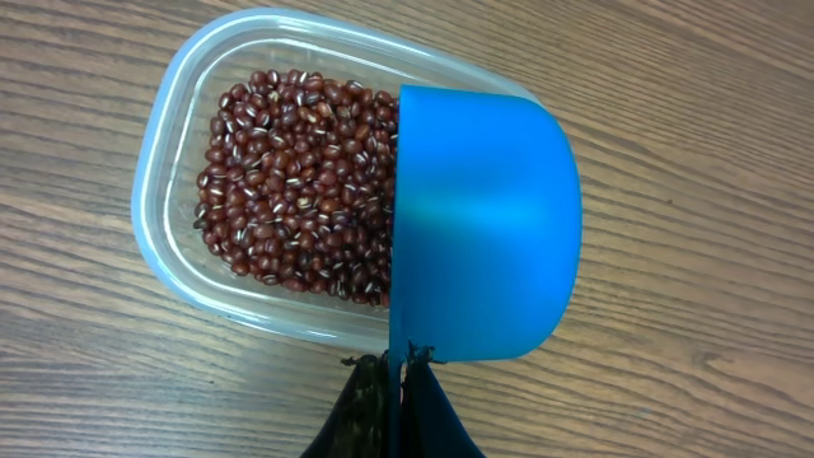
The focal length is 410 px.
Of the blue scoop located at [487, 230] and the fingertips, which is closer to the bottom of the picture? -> the fingertips
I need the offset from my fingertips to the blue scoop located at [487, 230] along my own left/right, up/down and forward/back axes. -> 2 centimetres to the right, 2 centimetres up and 3 centimetres forward
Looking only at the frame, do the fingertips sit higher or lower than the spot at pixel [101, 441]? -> higher
